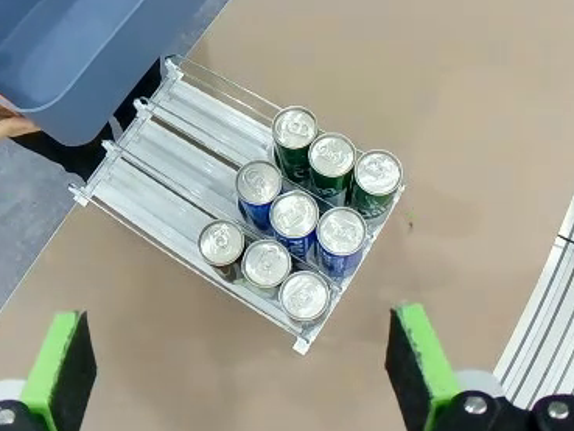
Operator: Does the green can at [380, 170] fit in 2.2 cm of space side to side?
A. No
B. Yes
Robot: A. No
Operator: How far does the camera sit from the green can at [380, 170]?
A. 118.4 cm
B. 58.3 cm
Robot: B. 58.3 cm
